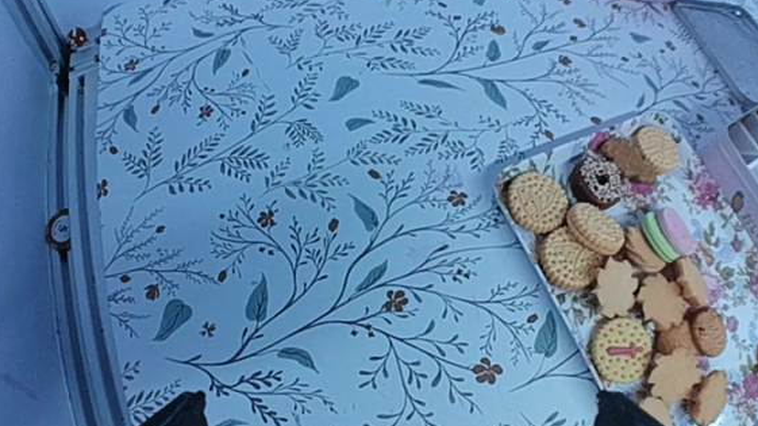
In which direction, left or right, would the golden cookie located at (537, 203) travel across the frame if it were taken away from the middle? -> right
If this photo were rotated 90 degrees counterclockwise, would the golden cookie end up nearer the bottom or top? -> top
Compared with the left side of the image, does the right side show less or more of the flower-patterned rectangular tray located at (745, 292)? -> more
